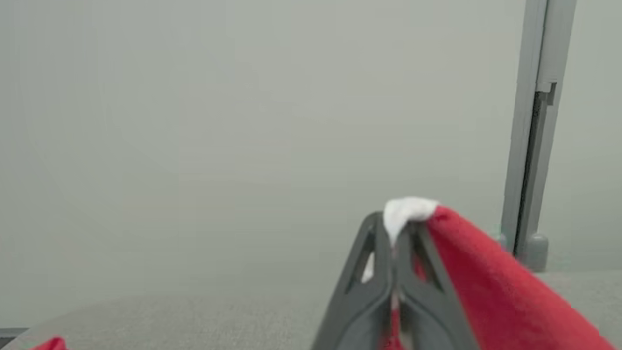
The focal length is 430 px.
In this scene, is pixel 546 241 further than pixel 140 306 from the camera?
Yes

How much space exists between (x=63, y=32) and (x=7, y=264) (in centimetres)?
43.9

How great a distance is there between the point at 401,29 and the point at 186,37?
0.30m

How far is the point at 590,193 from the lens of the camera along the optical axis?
0.66 meters

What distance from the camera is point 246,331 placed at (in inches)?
14.87

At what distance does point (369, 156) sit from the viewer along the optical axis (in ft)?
2.26

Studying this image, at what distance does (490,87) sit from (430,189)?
0.19 metres

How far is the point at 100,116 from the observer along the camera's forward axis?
0.72m

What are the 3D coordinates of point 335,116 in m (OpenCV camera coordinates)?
(0.040, -0.090, 0.671)

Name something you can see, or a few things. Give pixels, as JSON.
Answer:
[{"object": "red cloth", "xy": [544, 349]}]

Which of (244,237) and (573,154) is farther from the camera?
(244,237)

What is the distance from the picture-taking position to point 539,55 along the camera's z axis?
59.9cm

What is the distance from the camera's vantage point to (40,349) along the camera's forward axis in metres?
0.34

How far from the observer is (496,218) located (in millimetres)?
702

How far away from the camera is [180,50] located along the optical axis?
667 mm

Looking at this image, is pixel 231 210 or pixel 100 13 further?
pixel 231 210

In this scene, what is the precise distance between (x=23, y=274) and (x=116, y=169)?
29.2 centimetres

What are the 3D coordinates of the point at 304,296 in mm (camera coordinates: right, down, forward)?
(-5, 117, 417)
